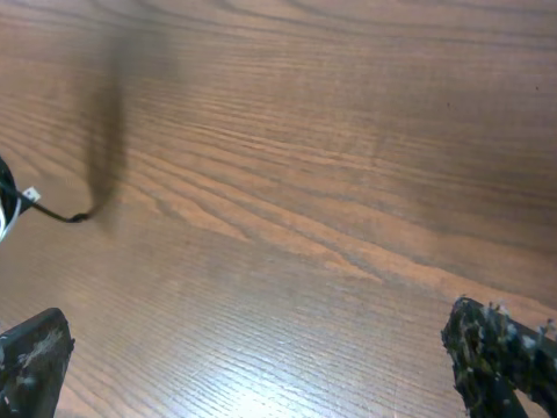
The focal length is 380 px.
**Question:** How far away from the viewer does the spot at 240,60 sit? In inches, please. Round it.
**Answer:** 14 inches

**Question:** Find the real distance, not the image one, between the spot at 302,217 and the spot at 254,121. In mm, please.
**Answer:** 101 millimeters

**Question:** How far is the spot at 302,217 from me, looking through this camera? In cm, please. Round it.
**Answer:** 30 centimeters

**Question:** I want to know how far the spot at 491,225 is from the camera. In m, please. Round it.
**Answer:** 0.26 meters

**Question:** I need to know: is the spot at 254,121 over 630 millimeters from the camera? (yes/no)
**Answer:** no

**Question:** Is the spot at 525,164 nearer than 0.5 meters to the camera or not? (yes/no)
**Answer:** yes

